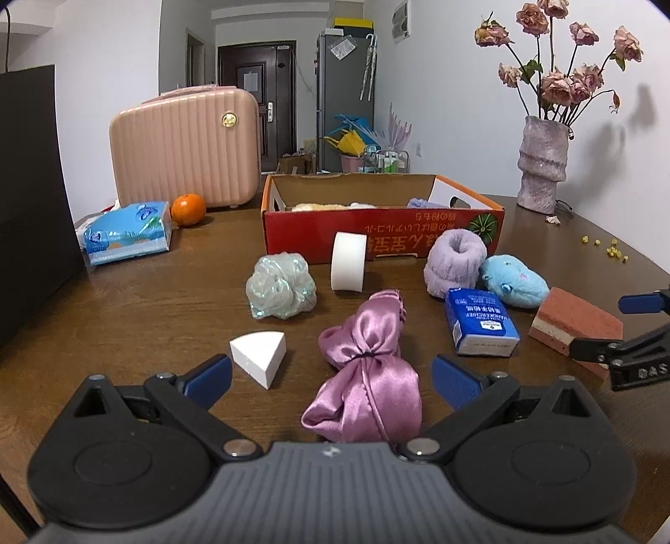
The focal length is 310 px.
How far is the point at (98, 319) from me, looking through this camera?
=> 269 millimetres
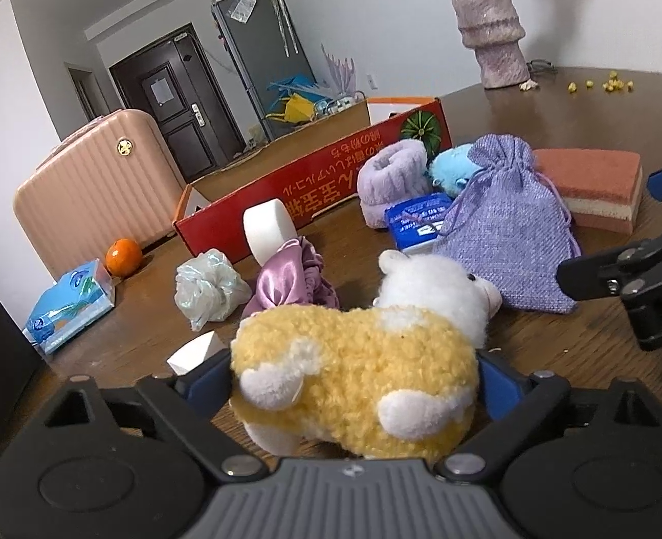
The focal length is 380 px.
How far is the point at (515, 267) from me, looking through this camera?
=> 187 millimetres
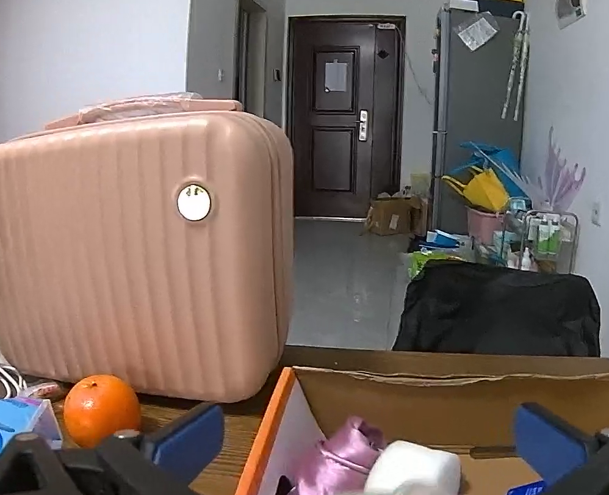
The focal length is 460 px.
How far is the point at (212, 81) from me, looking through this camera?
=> 2792 millimetres
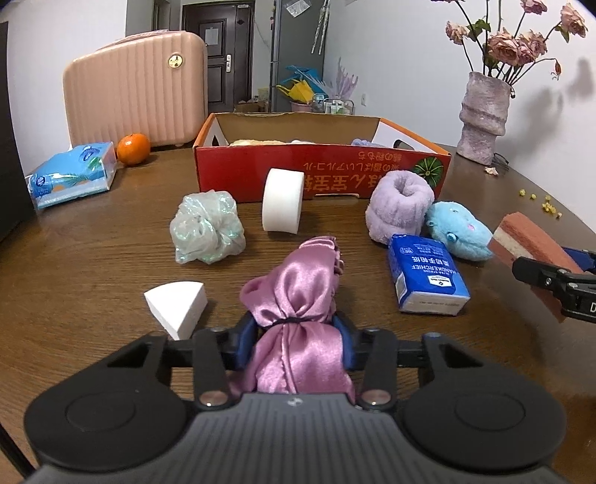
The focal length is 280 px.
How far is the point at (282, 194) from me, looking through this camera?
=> 228 millimetres
